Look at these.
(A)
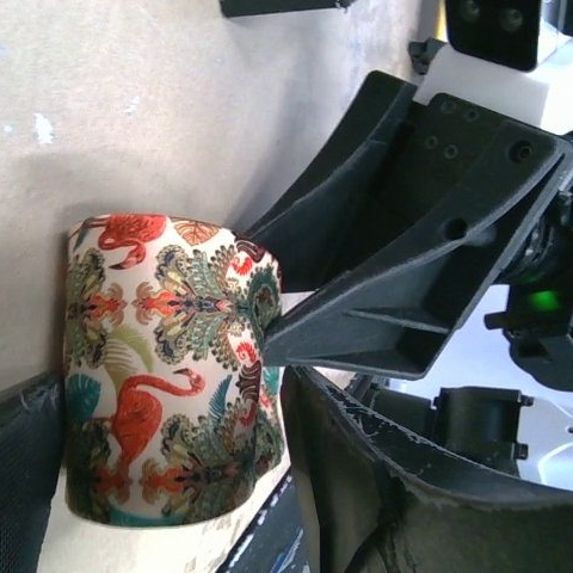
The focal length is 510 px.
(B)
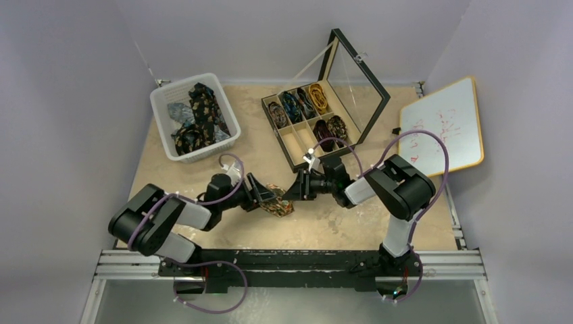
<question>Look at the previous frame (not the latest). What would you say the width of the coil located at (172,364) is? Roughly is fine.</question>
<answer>5 cm</answer>
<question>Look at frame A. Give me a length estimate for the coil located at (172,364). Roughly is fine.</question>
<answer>8 cm</answer>
